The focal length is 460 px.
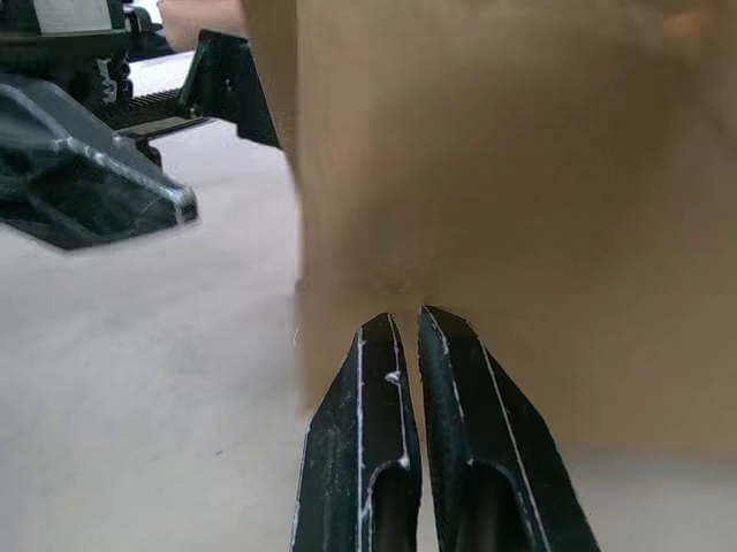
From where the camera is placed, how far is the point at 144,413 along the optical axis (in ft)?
0.572

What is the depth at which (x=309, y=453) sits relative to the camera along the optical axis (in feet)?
0.209

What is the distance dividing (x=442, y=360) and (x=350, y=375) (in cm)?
1.5

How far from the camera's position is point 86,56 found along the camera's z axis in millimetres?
121

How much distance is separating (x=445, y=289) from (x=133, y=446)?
13.7 cm

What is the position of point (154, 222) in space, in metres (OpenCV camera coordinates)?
(-0.035, -0.009, 0.077)

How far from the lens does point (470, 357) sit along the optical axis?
73mm

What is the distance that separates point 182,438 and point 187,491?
0.067 feet

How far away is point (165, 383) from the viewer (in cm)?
18.4

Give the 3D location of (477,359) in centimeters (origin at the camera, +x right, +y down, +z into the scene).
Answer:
(1.8, 1.3, 7.3)

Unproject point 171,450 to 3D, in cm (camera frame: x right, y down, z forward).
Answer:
(-6.9, 6.3, 16.3)

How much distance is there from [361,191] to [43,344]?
18.9cm

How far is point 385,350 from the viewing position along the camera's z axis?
77 mm

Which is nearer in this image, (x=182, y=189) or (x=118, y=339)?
(x=182, y=189)

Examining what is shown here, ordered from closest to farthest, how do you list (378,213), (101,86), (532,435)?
1. (532,435)
2. (378,213)
3. (101,86)

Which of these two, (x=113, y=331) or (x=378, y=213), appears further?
(x=113, y=331)

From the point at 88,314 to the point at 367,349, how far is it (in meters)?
0.191

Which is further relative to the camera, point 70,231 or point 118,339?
point 118,339

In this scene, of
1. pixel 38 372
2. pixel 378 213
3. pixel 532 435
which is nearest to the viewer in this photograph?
pixel 532 435

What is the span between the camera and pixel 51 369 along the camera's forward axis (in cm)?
19.1

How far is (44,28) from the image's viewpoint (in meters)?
0.107

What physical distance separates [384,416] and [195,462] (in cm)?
12.3

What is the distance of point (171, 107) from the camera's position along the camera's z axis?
0.492ft
